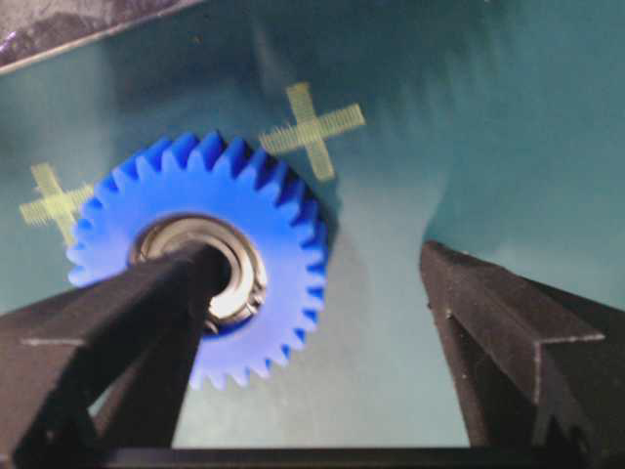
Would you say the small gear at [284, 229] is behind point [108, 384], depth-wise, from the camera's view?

yes

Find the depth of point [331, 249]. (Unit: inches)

about 6.5 in

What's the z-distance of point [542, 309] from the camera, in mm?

about 105 mm

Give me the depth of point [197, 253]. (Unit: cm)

about 14.6 cm

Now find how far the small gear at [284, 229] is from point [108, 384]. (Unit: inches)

about 2.4 in

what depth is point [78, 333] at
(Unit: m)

about 0.096 m

